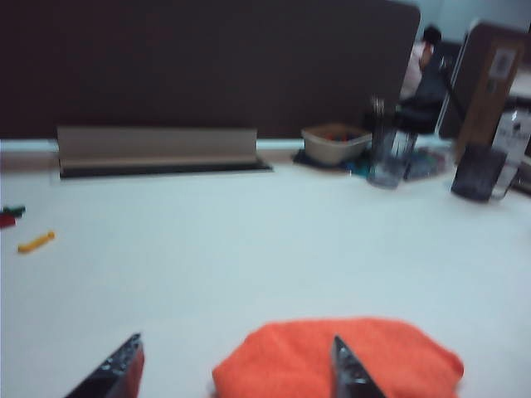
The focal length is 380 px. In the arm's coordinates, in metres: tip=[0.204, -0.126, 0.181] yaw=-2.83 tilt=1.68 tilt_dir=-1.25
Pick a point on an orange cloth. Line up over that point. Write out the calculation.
Orange cloth: at (283, 361)
Going straight down, the gripper lands: below the picture
Error right in the picture ≈ 0.031 m
Error up in the picture ≈ 0.156 m
Picture right, in the arm's axes = (cos(yaw), sin(yaw)) = (cos(-2.83), sin(-2.83)) = (-0.952, -0.307)
Picture up, in the arm's axes = (-sin(yaw), cos(yaw)) = (0.307, -0.952)
Move = error right · picture right + error up · picture up = 0.031 · (-0.952, -0.307) + 0.156 · (0.307, -0.952) = (0.018, -0.158) m
Target = tip + move = (0.204, -0.126) + (0.018, -0.158) = (0.222, -0.284) m
Length of the move = √(0.018² + (-0.158)²) = 0.159 m
Lined up before the move (within 0.02 m)? 0.159 ≥ 0.02, so no
